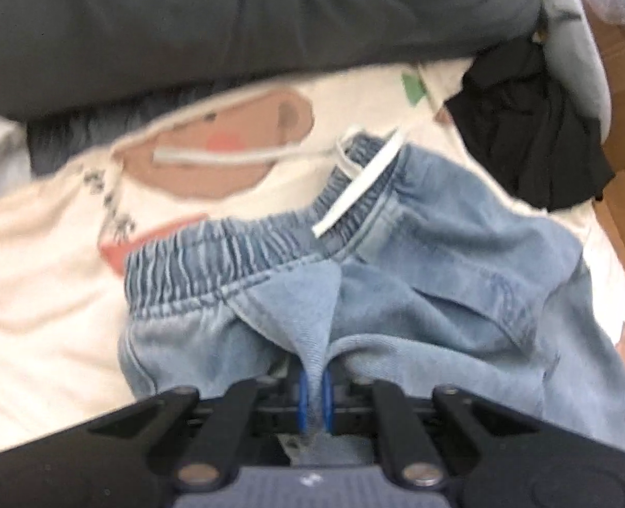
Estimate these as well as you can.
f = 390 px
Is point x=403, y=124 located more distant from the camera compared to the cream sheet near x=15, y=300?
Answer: Yes
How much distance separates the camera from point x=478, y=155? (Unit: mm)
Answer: 446 millimeters
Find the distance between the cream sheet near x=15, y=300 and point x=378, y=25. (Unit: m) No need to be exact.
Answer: 0.45 meters
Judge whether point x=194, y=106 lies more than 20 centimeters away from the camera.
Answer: Yes
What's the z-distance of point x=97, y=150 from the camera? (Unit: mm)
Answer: 295 millimeters
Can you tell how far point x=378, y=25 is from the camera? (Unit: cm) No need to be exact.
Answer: 38 centimeters
